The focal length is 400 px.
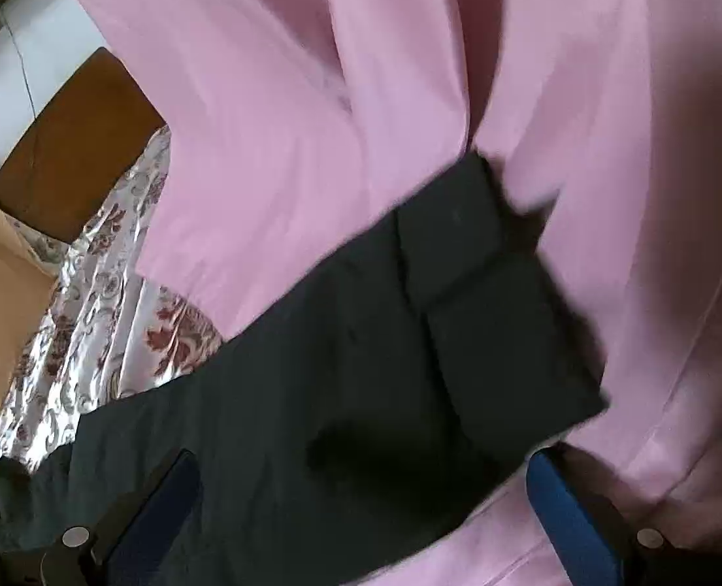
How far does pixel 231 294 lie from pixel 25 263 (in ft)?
4.777

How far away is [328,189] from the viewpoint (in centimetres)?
24.9

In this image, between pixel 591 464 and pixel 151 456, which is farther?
pixel 151 456

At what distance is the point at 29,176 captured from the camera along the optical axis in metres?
1.094

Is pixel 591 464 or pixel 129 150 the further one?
pixel 129 150

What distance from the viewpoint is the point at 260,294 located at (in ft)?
0.882

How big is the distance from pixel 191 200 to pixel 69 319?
0.484 meters

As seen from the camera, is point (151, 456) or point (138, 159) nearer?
point (151, 456)

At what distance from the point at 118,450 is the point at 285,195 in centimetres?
22.2

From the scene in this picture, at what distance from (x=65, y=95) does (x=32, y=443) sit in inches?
52.00

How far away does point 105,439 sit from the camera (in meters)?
0.234

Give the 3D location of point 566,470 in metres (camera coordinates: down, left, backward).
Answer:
(0.043, -0.052, -0.083)

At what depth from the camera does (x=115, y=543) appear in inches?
2.23

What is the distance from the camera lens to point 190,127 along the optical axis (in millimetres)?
480

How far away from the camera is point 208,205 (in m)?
0.403

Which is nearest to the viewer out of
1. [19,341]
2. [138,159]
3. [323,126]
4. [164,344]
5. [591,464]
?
[591,464]

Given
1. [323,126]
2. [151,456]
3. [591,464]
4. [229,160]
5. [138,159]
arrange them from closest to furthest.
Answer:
[591,464]
[151,456]
[323,126]
[229,160]
[138,159]

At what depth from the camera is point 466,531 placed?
0.344ft

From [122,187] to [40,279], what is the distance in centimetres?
49.7

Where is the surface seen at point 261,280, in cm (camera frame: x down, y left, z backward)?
(-0.9, 7.0, -27.6)

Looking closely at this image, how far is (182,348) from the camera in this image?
0.293 metres

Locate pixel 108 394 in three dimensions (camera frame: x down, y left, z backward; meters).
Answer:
(0.092, 0.246, -0.325)

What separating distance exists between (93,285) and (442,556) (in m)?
0.803
